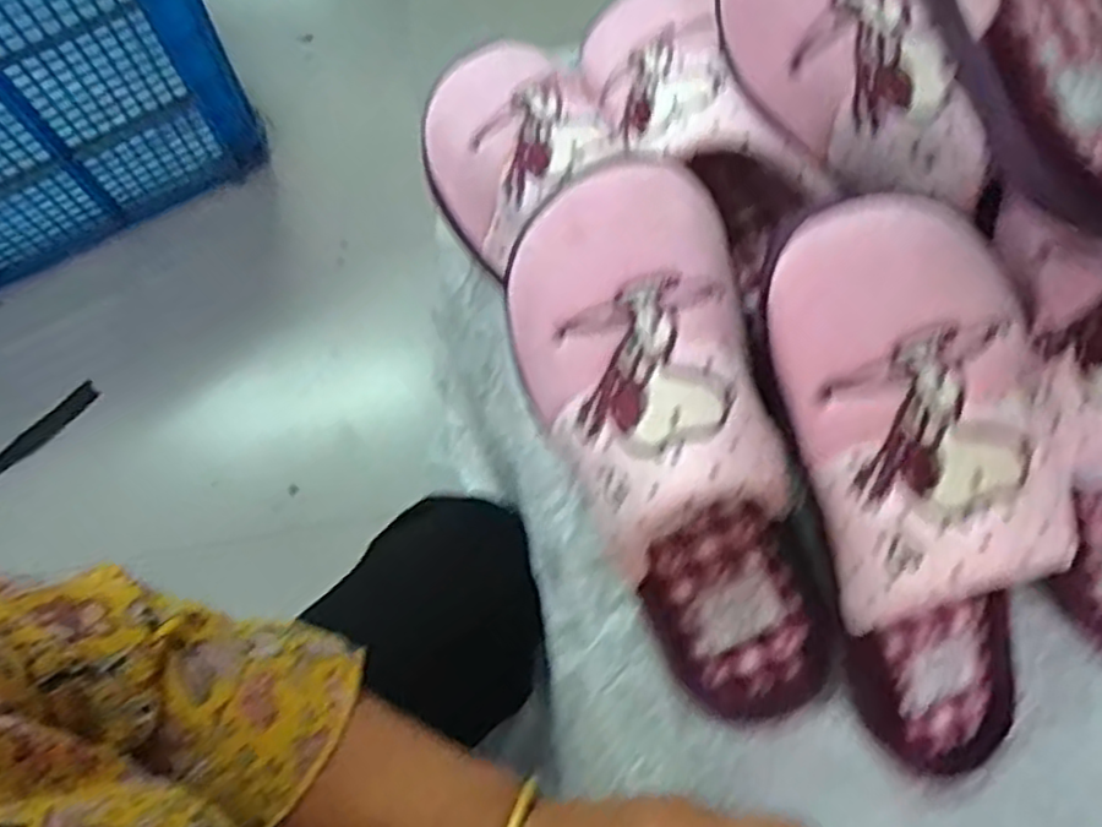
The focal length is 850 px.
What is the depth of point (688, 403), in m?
0.304
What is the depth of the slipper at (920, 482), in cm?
33.1
